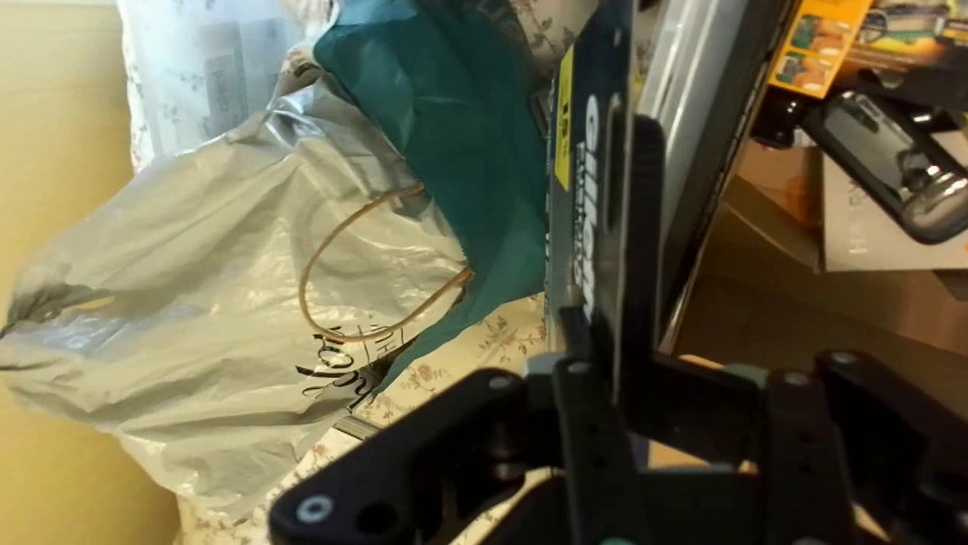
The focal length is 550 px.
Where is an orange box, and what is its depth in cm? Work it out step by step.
Pixel: (821, 45)
Opposite edges: (789, 28), (847, 54)
Size in the image = sqrt((847 - 789)^2 + (54 - 28)^2) = 64 px
True size: about 4.5 cm
Distance from the camera = focal length * true size / size in the image = 550 * 4.5 / 64 = 38.7 cm
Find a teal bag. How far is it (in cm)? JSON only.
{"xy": [454, 128], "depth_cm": 36.9}
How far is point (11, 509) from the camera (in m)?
1.03
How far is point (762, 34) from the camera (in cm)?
39.8
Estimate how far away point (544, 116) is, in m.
0.49
